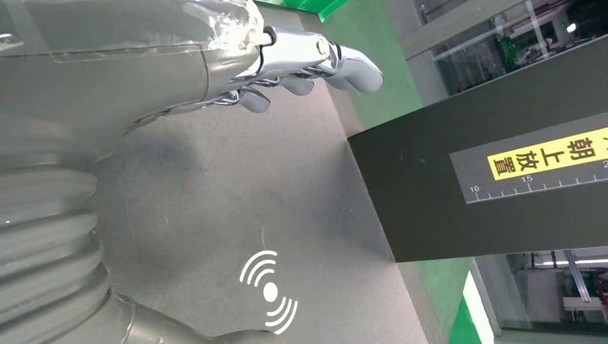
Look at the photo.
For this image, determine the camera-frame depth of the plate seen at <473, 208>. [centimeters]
28
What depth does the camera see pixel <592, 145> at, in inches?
9
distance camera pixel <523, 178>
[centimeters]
25
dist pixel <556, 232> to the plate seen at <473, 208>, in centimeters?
6
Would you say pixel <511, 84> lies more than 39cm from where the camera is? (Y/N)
N
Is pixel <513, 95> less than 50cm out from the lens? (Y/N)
Y
